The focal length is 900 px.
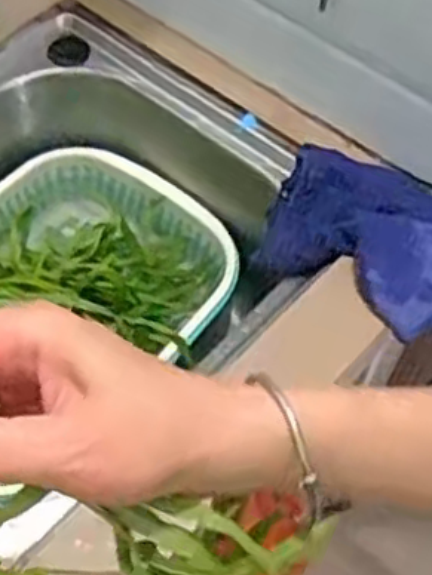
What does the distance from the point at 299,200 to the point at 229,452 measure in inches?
17.66

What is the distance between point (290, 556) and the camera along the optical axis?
0.326 meters

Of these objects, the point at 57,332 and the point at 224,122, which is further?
the point at 224,122

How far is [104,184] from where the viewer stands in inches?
34.88

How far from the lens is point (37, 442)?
0.285 m

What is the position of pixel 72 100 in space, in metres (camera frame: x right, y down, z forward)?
(-0.134, -0.173, 0.845)

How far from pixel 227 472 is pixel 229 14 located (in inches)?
21.81

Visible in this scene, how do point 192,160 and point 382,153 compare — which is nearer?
point 382,153

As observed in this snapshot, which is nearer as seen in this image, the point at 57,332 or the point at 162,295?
the point at 57,332

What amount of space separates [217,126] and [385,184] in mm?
162

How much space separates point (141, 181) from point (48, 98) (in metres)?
0.116

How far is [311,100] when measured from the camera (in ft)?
2.548

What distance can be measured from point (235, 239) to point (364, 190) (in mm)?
175

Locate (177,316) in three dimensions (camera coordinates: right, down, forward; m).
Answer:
(-0.036, 0.027, 0.819)

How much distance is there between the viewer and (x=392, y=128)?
739 millimetres

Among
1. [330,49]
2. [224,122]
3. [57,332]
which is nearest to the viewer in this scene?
[57,332]

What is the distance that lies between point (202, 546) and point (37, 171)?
2.008 feet

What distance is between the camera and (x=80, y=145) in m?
0.872

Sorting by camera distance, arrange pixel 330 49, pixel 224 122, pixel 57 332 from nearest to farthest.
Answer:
pixel 57 332 < pixel 330 49 < pixel 224 122

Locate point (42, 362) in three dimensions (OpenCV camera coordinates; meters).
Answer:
(-0.060, 0.026, 0.306)

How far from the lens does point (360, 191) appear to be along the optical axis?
722 millimetres

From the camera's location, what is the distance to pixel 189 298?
841 millimetres

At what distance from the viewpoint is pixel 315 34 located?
73.1 centimetres
